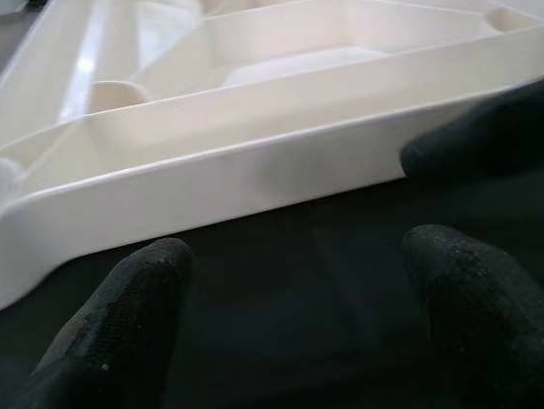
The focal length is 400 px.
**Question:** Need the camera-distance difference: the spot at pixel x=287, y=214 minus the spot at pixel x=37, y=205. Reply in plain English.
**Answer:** Subtracting the depth of the spot at pixel x=37, y=205 from that of the spot at pixel x=287, y=214 gives 1.2 in.

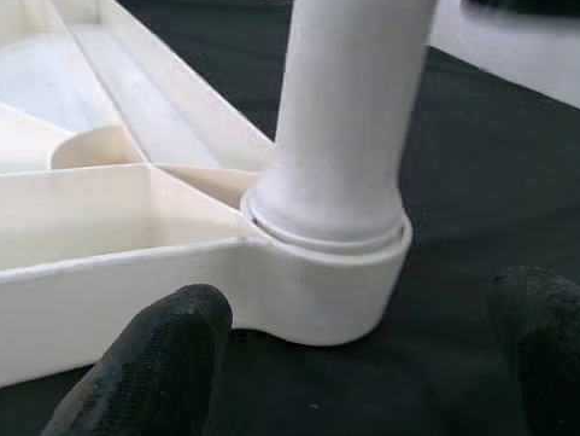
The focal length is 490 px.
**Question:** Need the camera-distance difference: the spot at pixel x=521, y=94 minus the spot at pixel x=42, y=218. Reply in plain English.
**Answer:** Subtracting the depth of the spot at pixel x=42, y=218 from that of the spot at pixel x=521, y=94 gives 14.2 in.

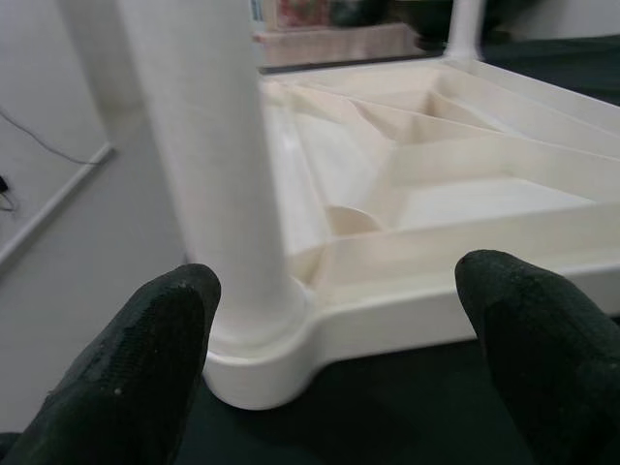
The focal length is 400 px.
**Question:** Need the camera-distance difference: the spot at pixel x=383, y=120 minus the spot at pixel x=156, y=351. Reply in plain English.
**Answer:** Subtracting the depth of the spot at pixel x=156, y=351 from that of the spot at pixel x=383, y=120 gives 12.3 in.

